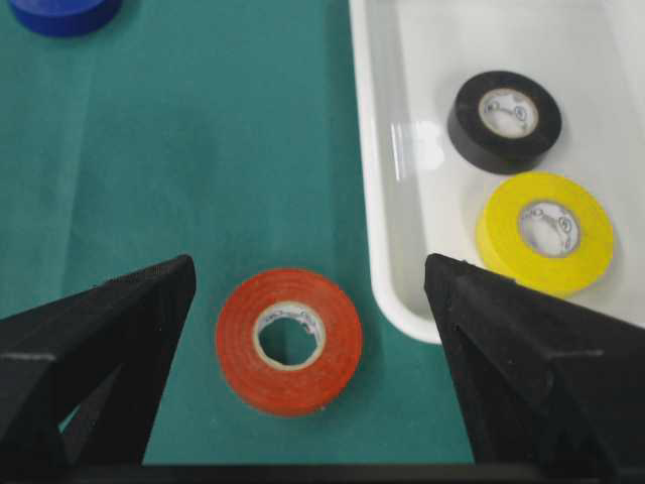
Q: How wide does the hand have to open to take the red roll at pixel (285, 390)?
A) 222 millimetres
B) 72 millimetres
C) 41 millimetres
D) 126 millimetres
A: B) 72 millimetres
